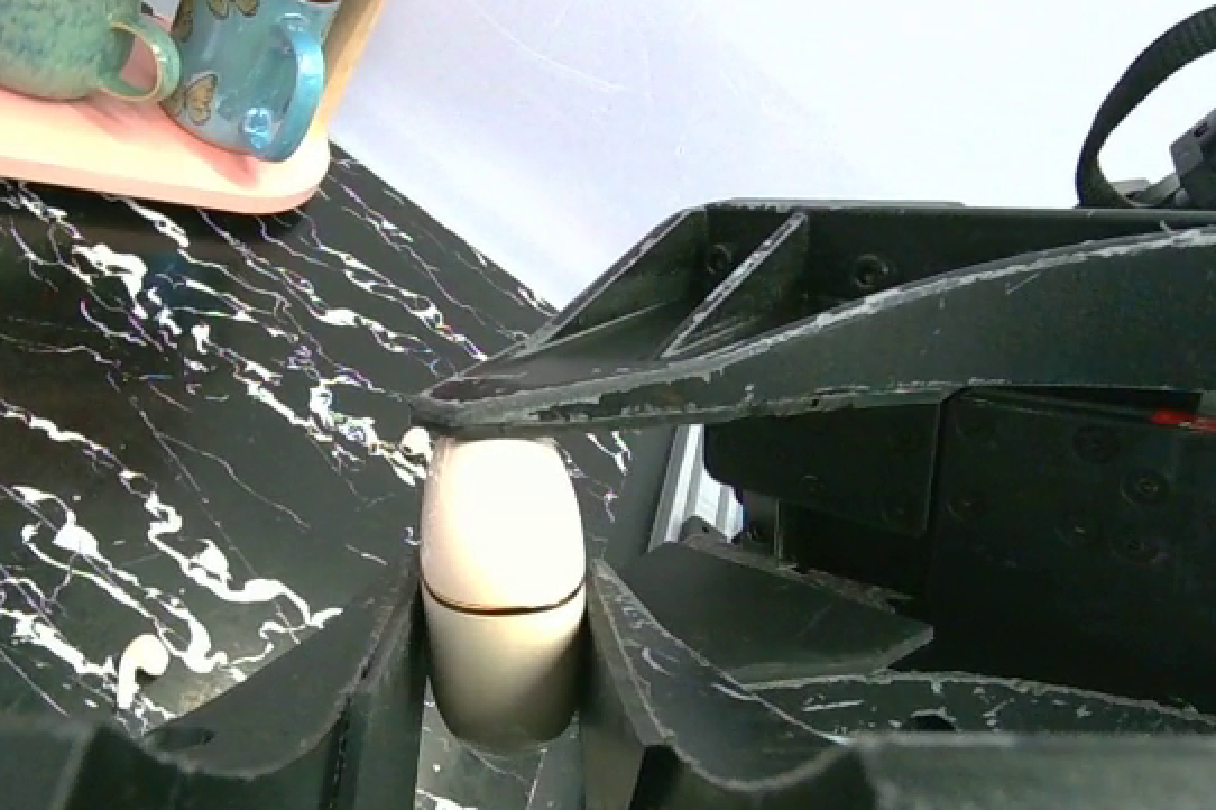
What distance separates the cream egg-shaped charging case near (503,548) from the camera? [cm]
11.5 centimetres.
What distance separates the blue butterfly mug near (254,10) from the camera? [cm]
49.8 centimetres.
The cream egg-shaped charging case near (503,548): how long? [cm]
4.3 centimetres.
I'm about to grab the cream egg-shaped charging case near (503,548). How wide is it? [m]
0.022 metres.
